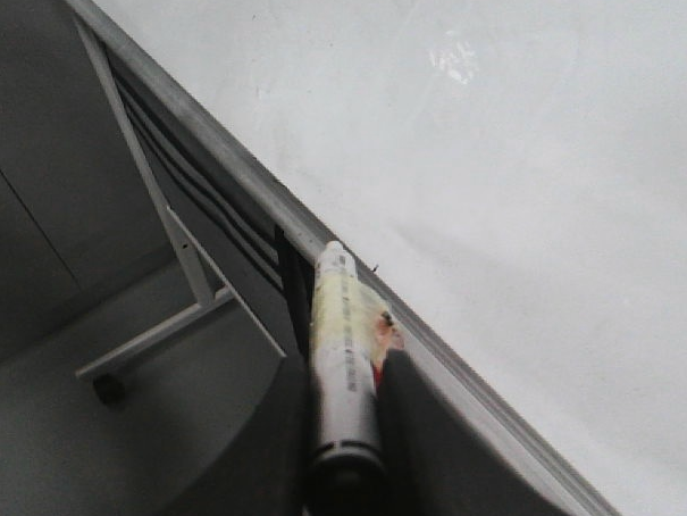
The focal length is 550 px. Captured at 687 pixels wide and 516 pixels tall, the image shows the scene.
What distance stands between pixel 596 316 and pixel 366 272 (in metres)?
0.112

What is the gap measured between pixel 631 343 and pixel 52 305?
1299 millimetres

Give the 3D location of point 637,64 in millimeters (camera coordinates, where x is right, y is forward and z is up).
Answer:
(103, 195, 68)

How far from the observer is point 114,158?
1100 mm

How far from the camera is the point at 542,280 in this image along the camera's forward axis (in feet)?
0.718

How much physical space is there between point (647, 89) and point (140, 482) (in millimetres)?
1172

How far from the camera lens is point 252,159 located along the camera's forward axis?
13.53 inches

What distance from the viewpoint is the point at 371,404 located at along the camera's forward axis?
10.4cm

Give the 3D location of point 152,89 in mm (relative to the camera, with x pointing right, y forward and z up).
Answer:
(-140, 410, 124)

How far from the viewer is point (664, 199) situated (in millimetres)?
190

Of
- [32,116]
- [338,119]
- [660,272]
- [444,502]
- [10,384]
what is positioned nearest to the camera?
[444,502]

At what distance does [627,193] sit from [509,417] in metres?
0.099

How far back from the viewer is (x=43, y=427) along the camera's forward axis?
1.203 metres

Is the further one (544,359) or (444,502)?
(544,359)

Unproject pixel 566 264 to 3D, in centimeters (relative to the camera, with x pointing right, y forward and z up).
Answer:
(8.5, 21.3, -0.2)

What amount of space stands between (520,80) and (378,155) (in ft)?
0.250

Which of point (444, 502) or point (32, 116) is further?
point (32, 116)

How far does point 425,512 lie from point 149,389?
50.37 inches

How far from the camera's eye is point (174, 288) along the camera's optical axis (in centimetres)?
138.9

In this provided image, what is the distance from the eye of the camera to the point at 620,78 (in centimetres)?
19.9

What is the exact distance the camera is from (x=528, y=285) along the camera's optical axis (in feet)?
0.731

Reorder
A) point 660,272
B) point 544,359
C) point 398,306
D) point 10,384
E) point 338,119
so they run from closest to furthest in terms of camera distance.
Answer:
point 660,272, point 544,359, point 398,306, point 338,119, point 10,384

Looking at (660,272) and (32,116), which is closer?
(660,272)
